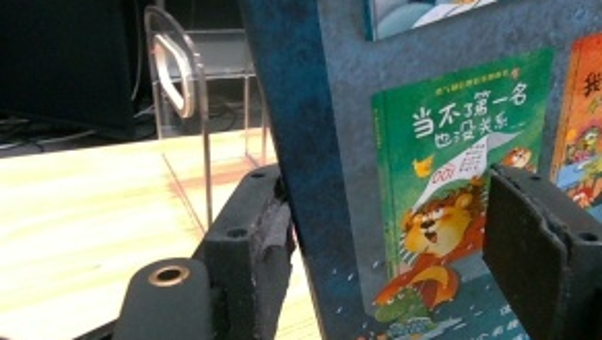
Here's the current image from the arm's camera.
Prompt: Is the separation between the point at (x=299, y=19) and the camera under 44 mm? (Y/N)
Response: N

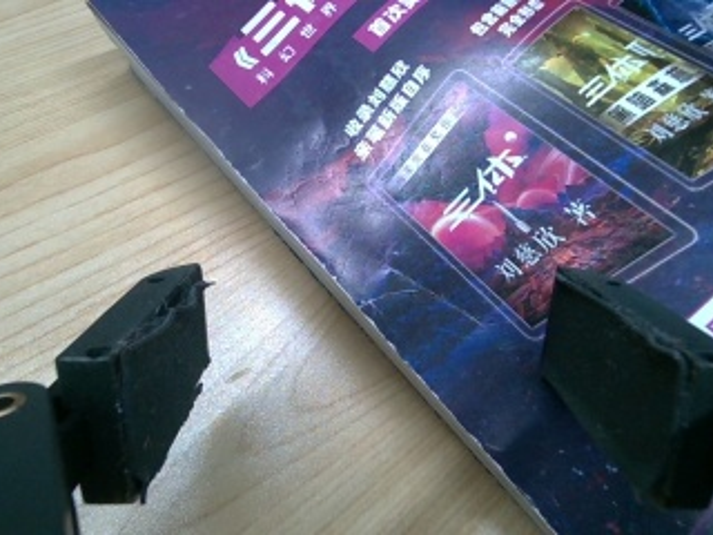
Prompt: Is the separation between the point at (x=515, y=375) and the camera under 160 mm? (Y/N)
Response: Y

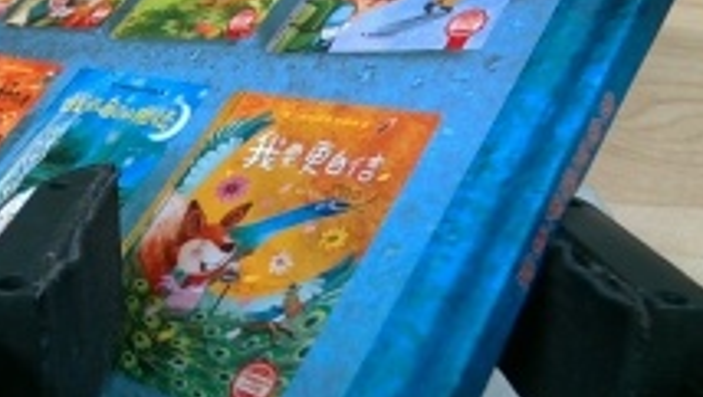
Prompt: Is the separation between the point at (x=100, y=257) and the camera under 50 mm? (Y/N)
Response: N

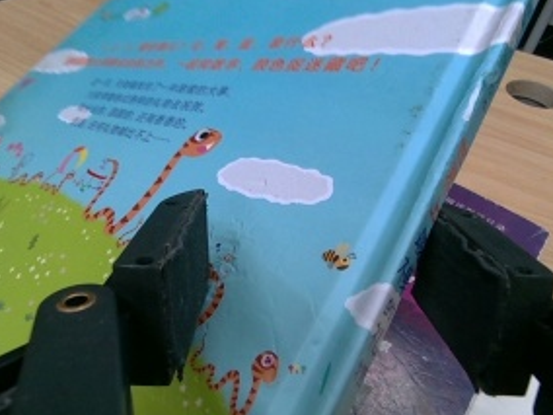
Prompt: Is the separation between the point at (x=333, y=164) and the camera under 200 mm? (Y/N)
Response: Y

